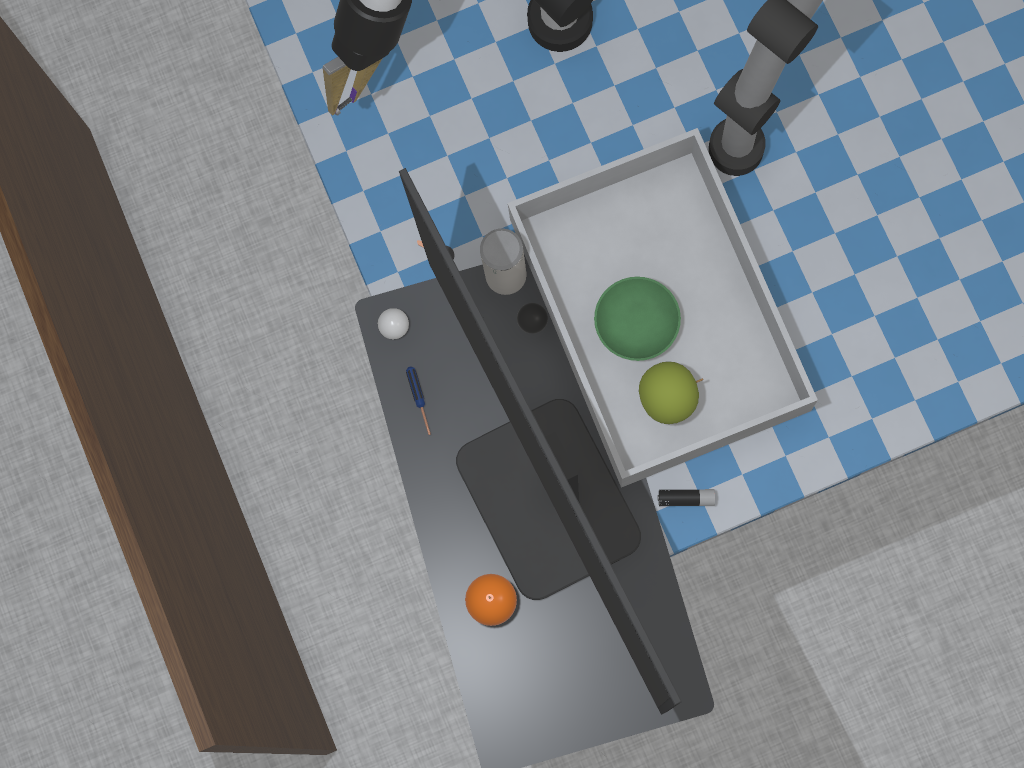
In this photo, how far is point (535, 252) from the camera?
2.463 meters

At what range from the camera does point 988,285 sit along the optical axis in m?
2.433

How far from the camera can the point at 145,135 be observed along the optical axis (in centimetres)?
341.5

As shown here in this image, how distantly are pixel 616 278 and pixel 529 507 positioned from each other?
12.54 inches

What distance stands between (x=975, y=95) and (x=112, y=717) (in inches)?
68.91

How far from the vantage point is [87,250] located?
2.778 m

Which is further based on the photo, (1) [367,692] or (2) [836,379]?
(1) [367,692]

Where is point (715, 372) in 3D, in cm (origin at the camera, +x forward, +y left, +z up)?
(242.2, -25.9, 1.5)

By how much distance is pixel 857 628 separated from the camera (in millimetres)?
3191

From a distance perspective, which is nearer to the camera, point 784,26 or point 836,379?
point 784,26

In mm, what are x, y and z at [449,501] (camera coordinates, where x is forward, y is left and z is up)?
(2407, 79, -149)

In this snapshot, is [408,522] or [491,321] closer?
[491,321]

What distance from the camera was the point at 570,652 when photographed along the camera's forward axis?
236.4 cm

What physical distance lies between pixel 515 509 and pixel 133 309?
0.895 m

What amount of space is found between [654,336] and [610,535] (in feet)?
0.861

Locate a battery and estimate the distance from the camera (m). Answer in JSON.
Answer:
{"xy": [686, 497], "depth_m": 2.375}

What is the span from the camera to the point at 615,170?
2422 millimetres

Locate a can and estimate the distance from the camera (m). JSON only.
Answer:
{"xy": [503, 261], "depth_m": 2.327}

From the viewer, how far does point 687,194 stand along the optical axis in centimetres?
247.0
